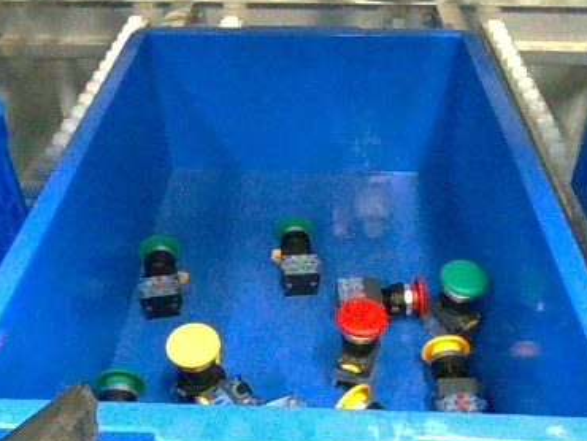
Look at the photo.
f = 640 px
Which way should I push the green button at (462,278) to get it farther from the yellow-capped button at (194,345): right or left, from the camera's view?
right

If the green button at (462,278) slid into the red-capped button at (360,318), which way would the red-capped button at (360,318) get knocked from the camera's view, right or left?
left

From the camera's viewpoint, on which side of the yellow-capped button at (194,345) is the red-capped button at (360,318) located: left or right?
right

